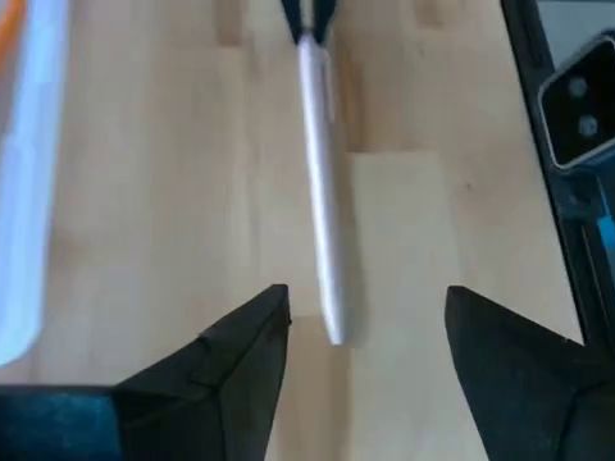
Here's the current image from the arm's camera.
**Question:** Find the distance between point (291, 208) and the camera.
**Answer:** 178 millimeters

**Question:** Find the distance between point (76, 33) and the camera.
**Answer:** 193 millimeters

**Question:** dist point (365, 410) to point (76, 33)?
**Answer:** 204 millimeters

